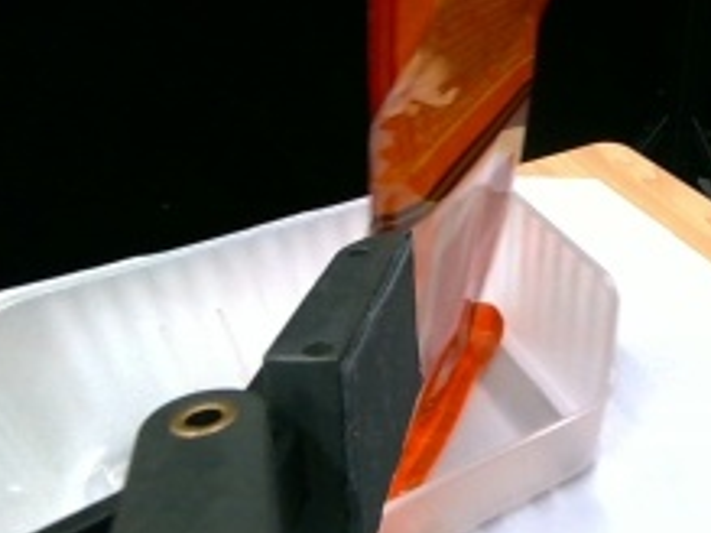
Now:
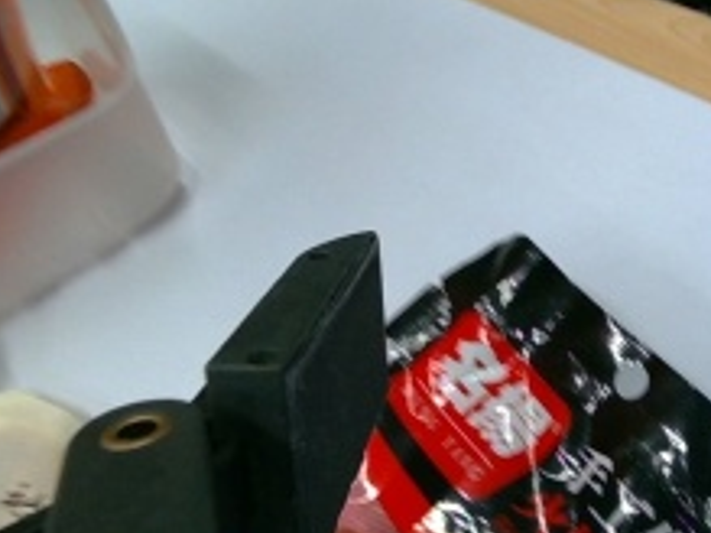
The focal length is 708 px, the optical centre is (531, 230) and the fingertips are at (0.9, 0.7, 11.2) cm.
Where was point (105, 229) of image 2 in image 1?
[538, 481]
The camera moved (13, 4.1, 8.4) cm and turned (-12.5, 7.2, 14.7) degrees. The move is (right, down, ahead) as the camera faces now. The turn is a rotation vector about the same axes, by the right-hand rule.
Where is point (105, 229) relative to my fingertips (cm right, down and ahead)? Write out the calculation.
Same point in image 1: (538, 481)
Lens distortion: small
Corrected for the turn = (538, 481) rotated by (12.5, -7.2, -14.7) degrees = (493, 321)
Shift in x = 493 − 105 = 388 px
Pixels from centre = 493 − 531 = -38 px
Depth = (focal length × move right − pixels from centre × move ahead) ÷ shift = (708 × 13 − (-38) × 8.4) ÷ 388 = (9204 − (-319.2)) ÷ 388 = 9523.2 ÷ 388 = 24.5 cm
Right of the camera ≈ -14.9 cm
Down from the camera ≈ 0.0 cm
Offset = (right, down, depth) − fingertips = (-14.9, 0.0, 24.5) − (0.9, 0.7, 11.2) = (-15.8, -0.7, 13.3) cm
Is that point where the fingertips would close? no
